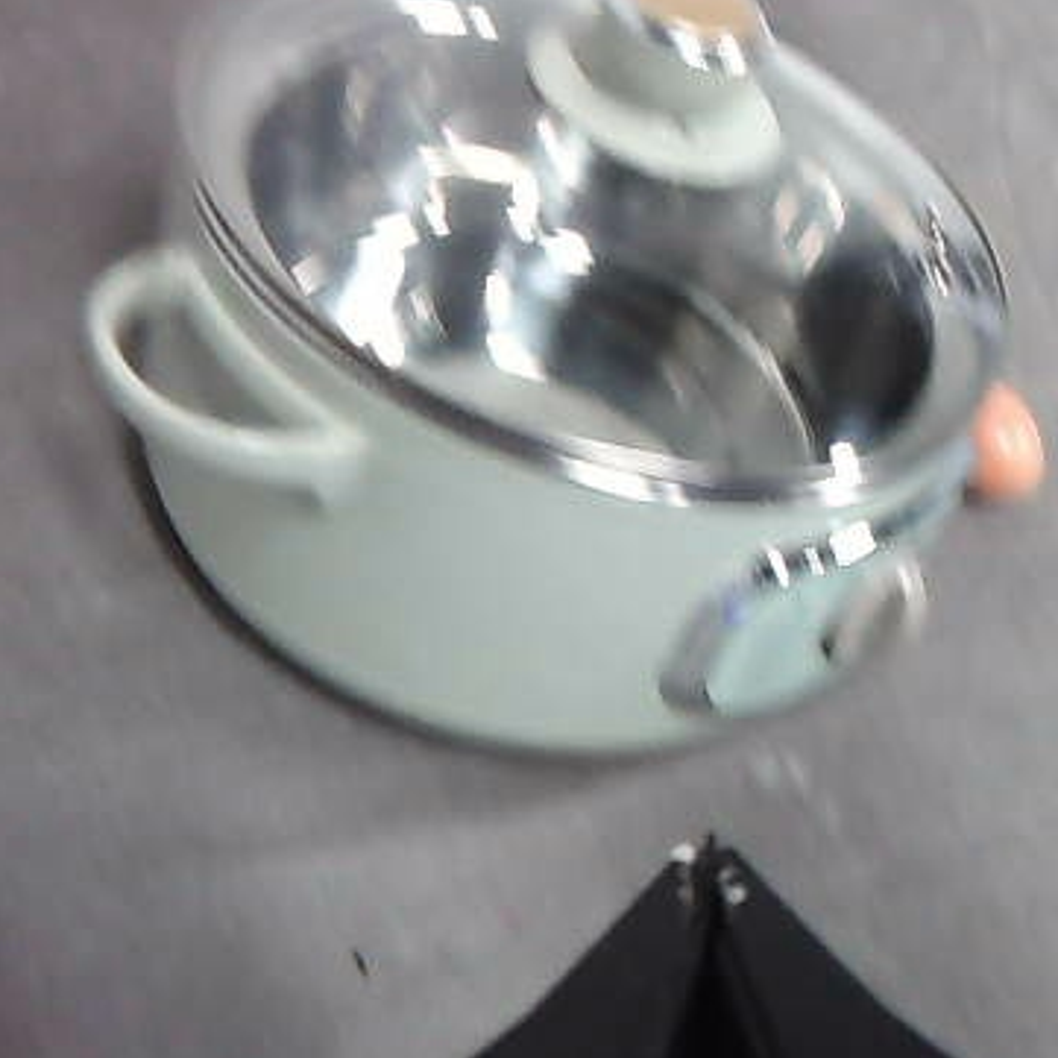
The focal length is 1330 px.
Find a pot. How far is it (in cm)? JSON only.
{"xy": [479, 552], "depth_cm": 32.4}
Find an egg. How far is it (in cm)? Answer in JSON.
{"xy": [1009, 446], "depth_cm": 56.0}
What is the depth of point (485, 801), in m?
0.400
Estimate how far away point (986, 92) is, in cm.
82.2
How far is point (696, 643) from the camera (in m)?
0.358
